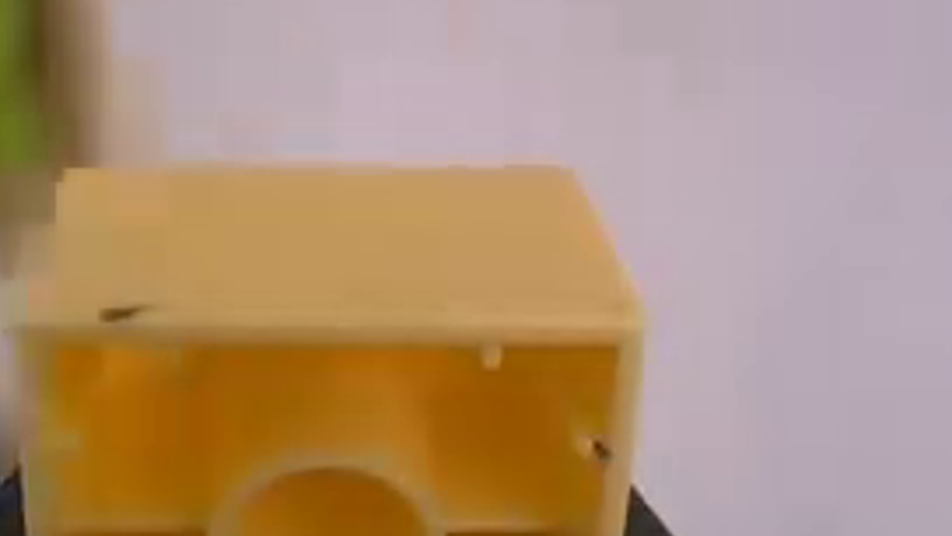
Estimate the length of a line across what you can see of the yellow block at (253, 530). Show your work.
Actual size ≈ 3.2 cm
Edges: (29, 530), (624, 530)
Size in the image = 624 − 29 = 595 px
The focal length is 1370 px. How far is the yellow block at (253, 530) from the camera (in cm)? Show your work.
Depth = focal length × actual size ÷ size in the image = 1370 × 3.2 ÷ 595 = 7.4 cm
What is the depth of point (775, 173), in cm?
22.4
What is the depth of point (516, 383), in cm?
7.5
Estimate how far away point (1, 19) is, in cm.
19.2
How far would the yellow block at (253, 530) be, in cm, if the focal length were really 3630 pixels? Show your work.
Depth = focal length × actual size ÷ size in the image = 3630 × 3.2 ÷ 595 = 19.5 cm
